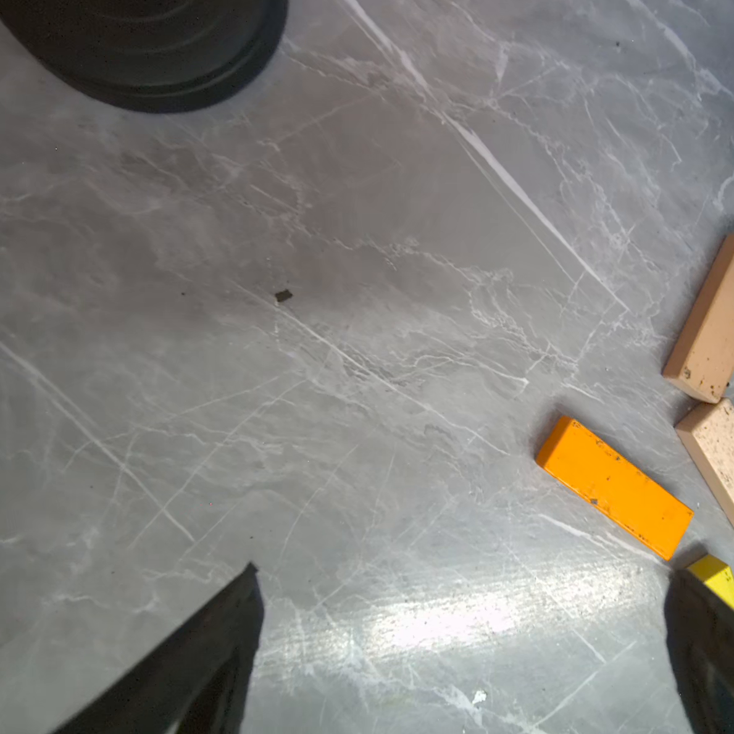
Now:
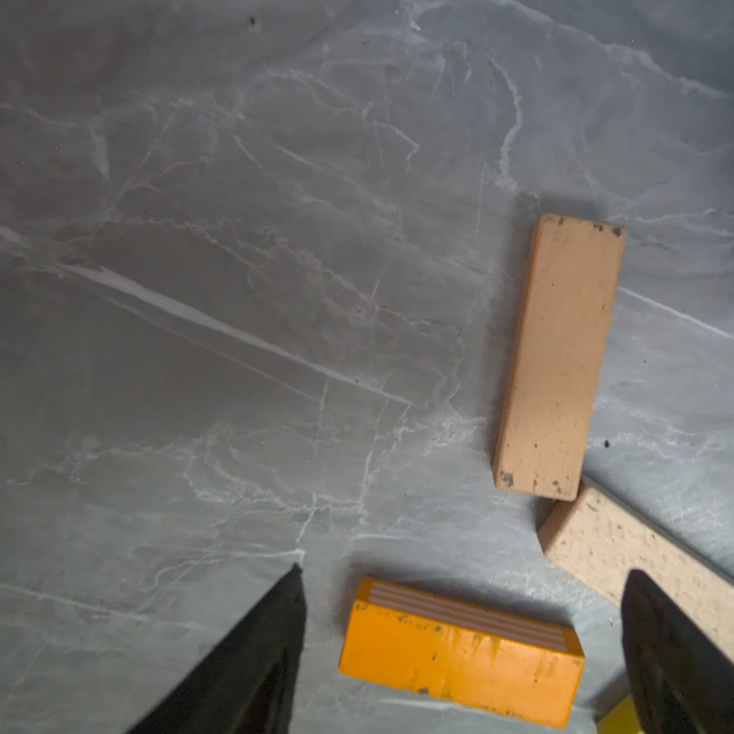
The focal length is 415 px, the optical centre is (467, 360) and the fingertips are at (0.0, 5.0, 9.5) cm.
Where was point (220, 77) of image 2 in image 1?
[588, 63]
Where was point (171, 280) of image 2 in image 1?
[513, 162]
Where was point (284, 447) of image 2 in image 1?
[542, 303]
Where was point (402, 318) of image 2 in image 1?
[640, 254]
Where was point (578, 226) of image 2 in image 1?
out of view
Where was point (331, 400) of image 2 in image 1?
[581, 286]
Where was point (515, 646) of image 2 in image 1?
[657, 488]
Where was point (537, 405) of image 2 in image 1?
[715, 334]
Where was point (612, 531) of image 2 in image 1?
[732, 431]
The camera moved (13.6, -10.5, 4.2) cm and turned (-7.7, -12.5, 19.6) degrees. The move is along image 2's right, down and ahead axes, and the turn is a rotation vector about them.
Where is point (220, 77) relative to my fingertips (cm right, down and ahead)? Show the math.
Match in image 1: (588, 63)
Lens distortion: small
Corrected for the turn = (588, 63) rotated by (7.7, 12.5, -19.6) degrees = (571, -102)
Shift in x = 571 - 220 = 351 px
Pixels from centre = 571 - 467 = 104 px
Depth = (focal length * move right - pixels from centre * move ahead) / shift = (415 * 13.6 - 104 * 4.2) / 351 = (5644 - 436.8) / 351 = 5207.2 / 351 = 14.8 cm
Right of the camera ≈ -8.8 cm
Down from the camera ≈ -9.5 cm
From the fingertips = (right, down, depth) - fingertips = (-8.8, -9.5, 14.8) - (0.0, 5.0, 9.5) = (-8.8, -14.5, 5.3) cm
Would closing now pinch that exact spot? no
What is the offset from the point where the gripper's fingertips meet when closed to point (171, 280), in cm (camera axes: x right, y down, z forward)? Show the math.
Match in image 1: (513, 162)
Lens distortion: small
Corrected for the turn = (513, 162) rotated by (7.7, 12.5, -19.6) degrees = (525, 60)
Shift in x = 525 - 171 = 354 px
Pixels from centre = 525 - 467 = 58 px
Depth = (focal length * move right - pixels from centre * move ahead) / shift = (415 * 13.6 - 58 * 4.2) / 354 = (5644 - 243.6) / 354 = 5400.4 / 354 = 15.3 cm
Right of the camera ≈ -10.9 cm
Down from the camera ≈ -2.7 cm
From the fingertips = (right, down, depth) - fingertips = (-10.9, -2.7, 15.3) - (0.0, 5.0, 9.5) = (-10.9, -7.7, 5.8) cm
Would closing now pinch that exact spot? no
